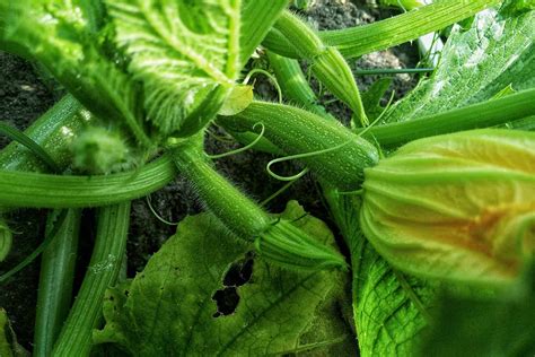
Physically, the hole in leaf at pixel (x=239, y=272) is about 2.2 centimeters in length.
Side to side, the width of the young zucchini at pixel (x=252, y=216) is about 1.8 centimeters.
The longest visible dimension of the young zucchini at pixel (x=252, y=216) is 10.5 centimeters.
A gripper closing on the hole in leaf at pixel (x=239, y=272) needs an opening of about 1.3 centimeters.
Relative to the camera, the young zucchini at pixel (x=252, y=216) sits at a depth of 60.5 centimeters.
